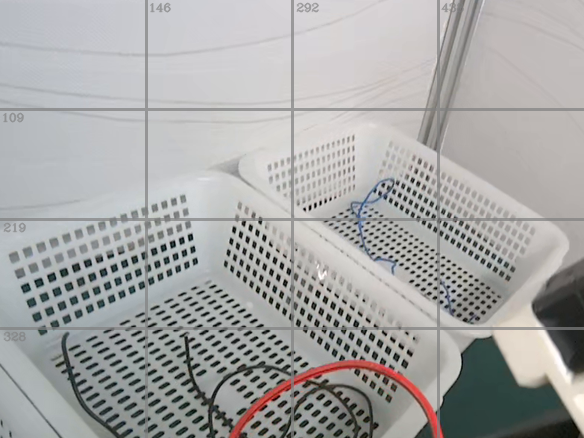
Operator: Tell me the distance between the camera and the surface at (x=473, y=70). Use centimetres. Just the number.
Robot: 77.4
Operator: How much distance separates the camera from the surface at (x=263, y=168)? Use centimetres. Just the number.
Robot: 63.7
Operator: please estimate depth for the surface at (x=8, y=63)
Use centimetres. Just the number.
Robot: 51.1
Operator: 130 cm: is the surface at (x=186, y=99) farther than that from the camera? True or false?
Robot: false
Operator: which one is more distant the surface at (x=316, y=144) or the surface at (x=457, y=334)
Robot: surface at (x=316, y=144)
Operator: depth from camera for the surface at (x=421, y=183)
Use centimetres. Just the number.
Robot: 71.2
